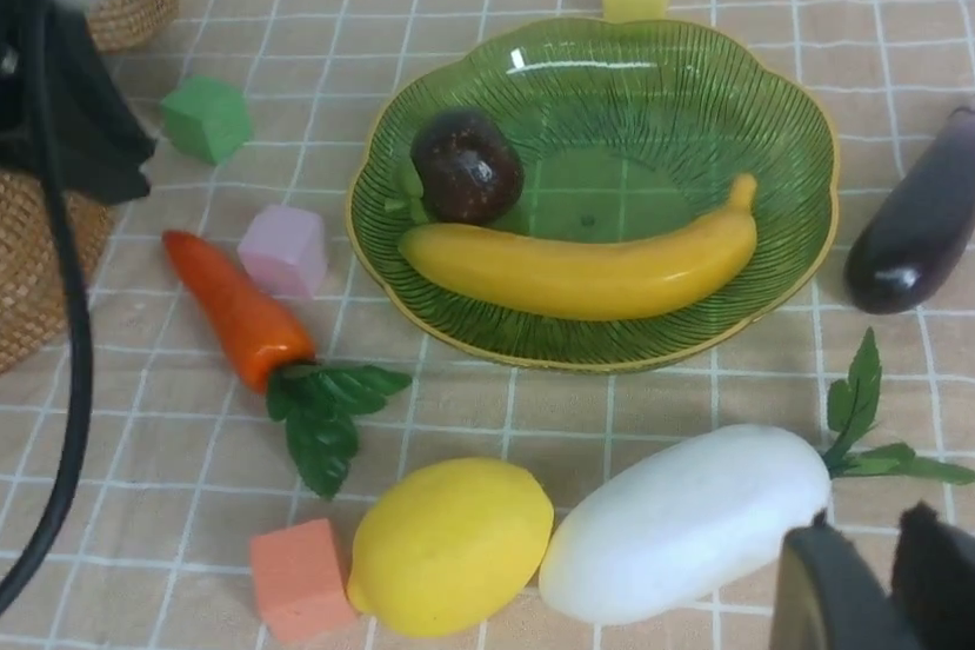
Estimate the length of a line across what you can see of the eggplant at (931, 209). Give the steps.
True span ≈ 4.4 cm
Edges: (897, 184), (969, 238)
Apparent span = √((969 - 897)² + (238 - 184)²) = 90 px
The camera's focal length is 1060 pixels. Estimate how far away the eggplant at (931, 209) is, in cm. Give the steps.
Distance from the camera = focal length · true span / apparent span = 1060 · 4.4 / 90 = 51.8 cm
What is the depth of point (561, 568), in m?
0.427
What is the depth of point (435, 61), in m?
0.674
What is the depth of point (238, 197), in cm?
62.8
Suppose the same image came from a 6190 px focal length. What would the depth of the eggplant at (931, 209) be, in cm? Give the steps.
Distance from the camera = focal length · true span / apparent span = 6190 · 4.4 / 90 = 302.6 cm
